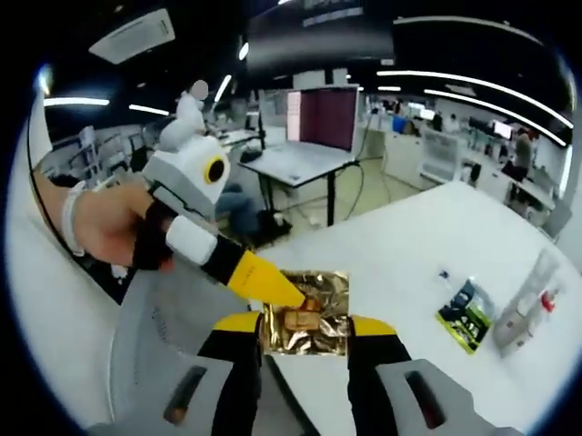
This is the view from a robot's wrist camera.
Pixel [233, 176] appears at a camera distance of 1.51 metres.
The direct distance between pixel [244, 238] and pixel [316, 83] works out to 3.79 metres.
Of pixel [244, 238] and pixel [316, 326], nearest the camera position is pixel [316, 326].
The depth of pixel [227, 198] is 1.30 metres.
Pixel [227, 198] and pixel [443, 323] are 1.37 metres apart.
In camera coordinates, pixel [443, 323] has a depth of 0.24 metres.
